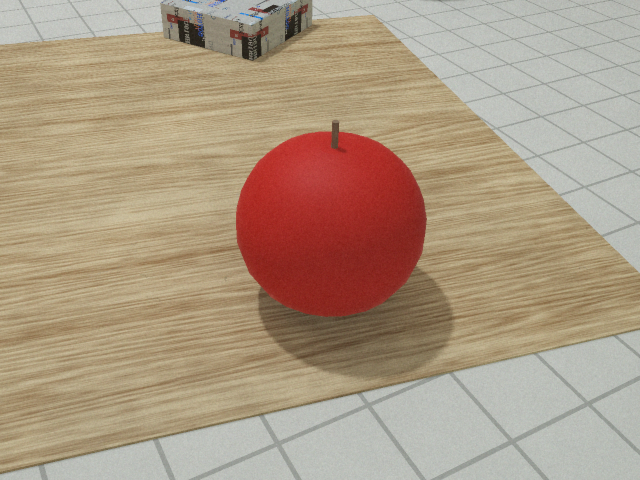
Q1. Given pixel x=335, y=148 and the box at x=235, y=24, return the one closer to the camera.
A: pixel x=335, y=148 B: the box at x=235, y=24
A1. A: pixel x=335, y=148

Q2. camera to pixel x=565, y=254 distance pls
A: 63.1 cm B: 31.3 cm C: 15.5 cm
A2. B: 31.3 cm

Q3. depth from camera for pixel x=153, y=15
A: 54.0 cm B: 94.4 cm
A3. A: 54.0 cm

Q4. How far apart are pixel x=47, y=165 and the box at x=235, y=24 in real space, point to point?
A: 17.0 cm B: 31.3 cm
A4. A: 17.0 cm

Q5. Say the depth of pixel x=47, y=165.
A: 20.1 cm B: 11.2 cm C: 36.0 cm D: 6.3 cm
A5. C: 36.0 cm

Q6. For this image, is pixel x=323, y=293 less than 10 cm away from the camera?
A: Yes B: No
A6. B: No

